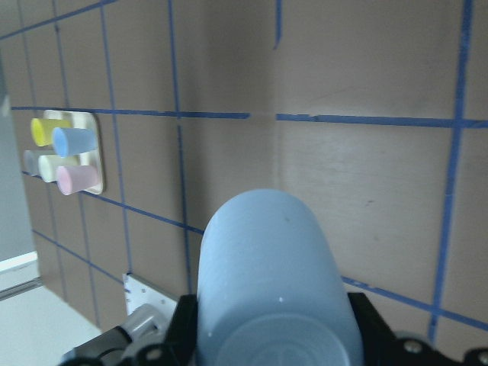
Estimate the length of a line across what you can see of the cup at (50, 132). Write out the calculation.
Actual span ≈ 6.7 cm
Edges: (50, 143), (51, 119)
Apparent span = sqrt((51 - 50)^2 + (143 - 119)^2) = 24 px
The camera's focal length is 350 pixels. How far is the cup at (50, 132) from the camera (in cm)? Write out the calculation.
Depth = focal length * actual span / apparent span = 350 * 6.7 / 24 = 97.7 cm
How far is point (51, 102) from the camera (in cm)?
105.2
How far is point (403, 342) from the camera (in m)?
0.110
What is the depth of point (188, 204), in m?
0.742
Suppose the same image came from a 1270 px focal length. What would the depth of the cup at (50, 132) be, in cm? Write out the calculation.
Depth = focal length * actual span / apparent span = 1270 * 6.7 / 24 = 354.5 cm
